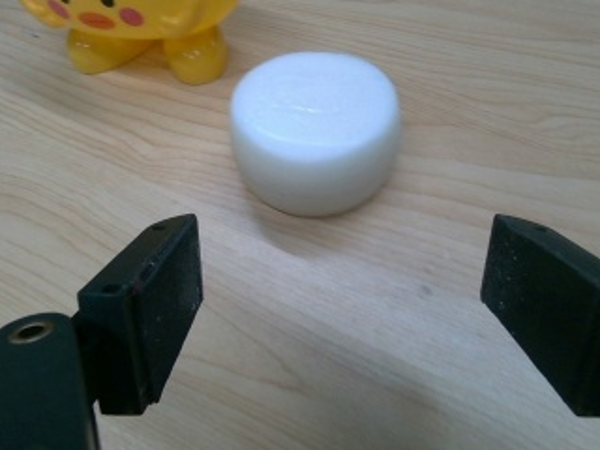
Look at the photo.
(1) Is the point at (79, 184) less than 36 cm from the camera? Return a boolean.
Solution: True
